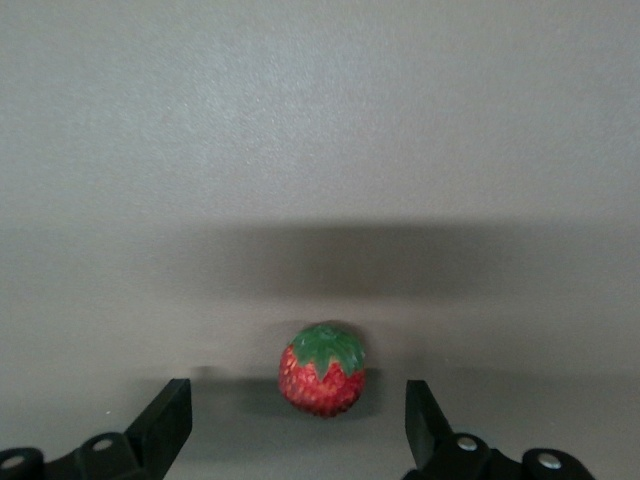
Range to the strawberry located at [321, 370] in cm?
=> 14.0 cm
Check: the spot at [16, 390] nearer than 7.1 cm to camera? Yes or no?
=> No
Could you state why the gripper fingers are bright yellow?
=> The gripper fingers are not yellow; they are black.
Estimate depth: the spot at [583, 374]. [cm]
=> 15.7 cm
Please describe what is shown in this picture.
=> A red strawberry with a green top rests on a plain grey surface between the two black fingers of a gripper.
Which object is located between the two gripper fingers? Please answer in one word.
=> Strawberry
